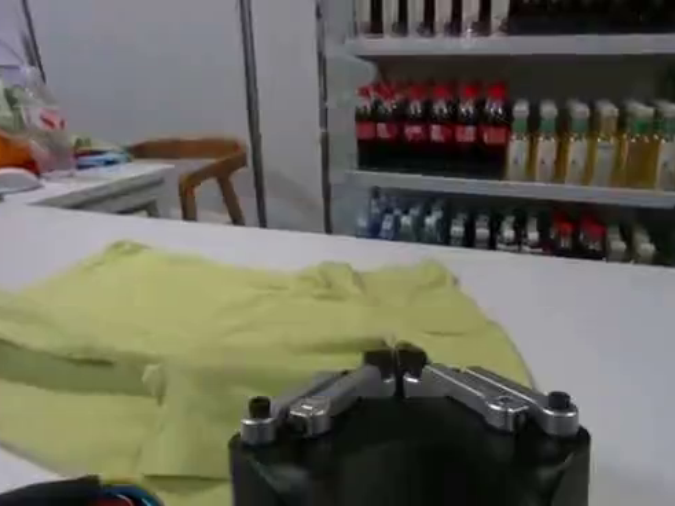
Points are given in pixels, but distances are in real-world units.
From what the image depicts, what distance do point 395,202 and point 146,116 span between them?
1463 millimetres

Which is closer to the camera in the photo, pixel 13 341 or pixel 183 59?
pixel 13 341

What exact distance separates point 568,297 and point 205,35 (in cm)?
205.5

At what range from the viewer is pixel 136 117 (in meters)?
2.366

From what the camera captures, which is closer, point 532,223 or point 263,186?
point 532,223

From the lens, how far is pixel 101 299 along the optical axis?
1.579 ft

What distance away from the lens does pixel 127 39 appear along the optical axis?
221.7 centimetres

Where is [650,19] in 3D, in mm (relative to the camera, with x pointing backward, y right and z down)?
(-1007, 740, -552)

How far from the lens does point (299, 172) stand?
82.74 inches

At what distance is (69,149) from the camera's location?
105.7 centimetres

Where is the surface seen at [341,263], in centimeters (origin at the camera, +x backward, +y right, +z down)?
(-50.8, 0.6, 1.2)

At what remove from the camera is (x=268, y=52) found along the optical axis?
1962 millimetres

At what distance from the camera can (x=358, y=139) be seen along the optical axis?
1.353m

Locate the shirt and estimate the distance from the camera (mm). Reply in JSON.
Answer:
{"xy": [215, 330], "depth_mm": 407}

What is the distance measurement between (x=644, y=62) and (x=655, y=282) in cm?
116.7

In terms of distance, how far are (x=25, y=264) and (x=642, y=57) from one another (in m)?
1.573

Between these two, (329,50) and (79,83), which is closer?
(329,50)

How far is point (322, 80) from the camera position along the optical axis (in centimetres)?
120.7
